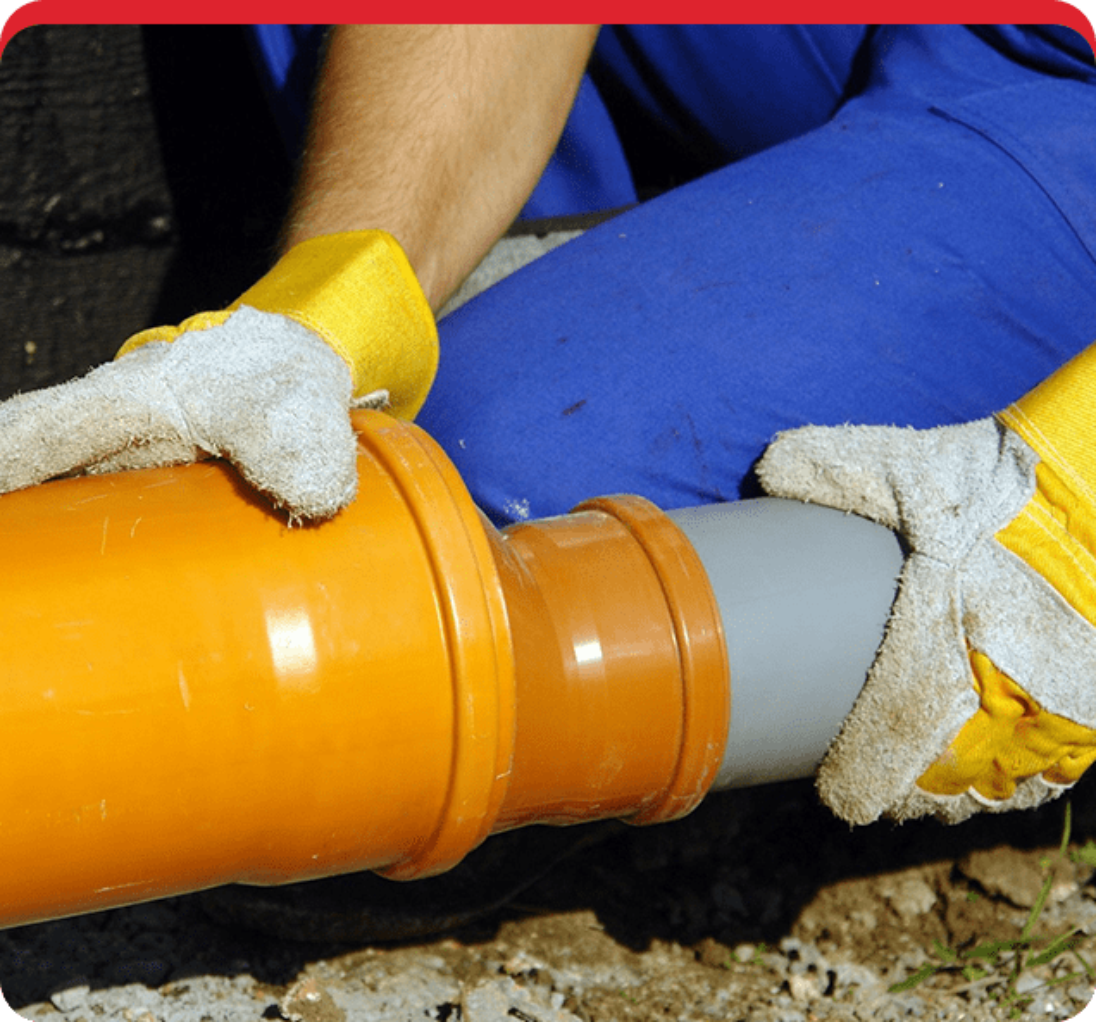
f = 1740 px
Estimate depth: the gray pvc pipe at 791,623.
27.1 inches
